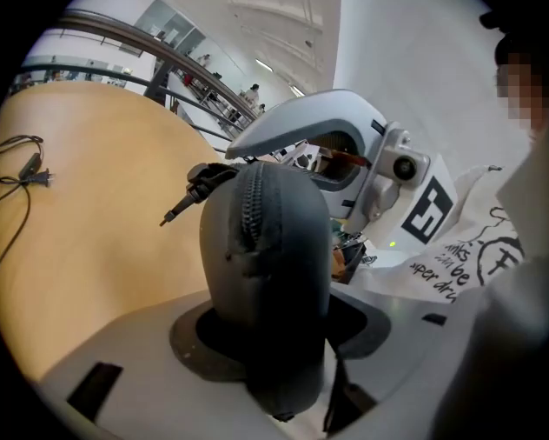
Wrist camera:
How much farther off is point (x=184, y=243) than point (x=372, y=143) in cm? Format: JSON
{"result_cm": 16.4}
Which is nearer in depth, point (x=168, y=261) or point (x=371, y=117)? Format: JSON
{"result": "point (x=371, y=117)"}
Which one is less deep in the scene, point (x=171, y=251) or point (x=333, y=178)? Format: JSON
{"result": "point (x=333, y=178)"}
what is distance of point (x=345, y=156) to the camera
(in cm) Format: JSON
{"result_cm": 10.0}
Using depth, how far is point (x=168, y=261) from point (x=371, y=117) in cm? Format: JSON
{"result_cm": 32.5}
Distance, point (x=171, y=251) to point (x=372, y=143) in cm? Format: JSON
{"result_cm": 32.0}
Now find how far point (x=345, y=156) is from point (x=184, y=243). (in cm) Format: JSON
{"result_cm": 30.3}
